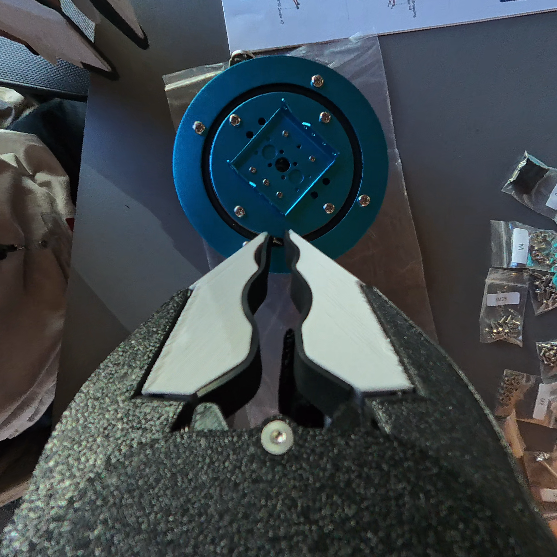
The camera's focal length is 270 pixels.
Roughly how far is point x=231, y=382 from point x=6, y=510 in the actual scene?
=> 157.9 centimeters
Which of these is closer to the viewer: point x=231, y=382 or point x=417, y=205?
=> Point x=231, y=382
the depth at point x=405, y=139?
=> 22.3 centimeters
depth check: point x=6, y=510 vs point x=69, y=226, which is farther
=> Point x=6, y=510
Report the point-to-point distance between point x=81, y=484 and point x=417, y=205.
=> 25.4 centimeters
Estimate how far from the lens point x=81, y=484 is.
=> 5.1 centimeters
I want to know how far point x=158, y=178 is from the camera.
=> 22.2 centimeters
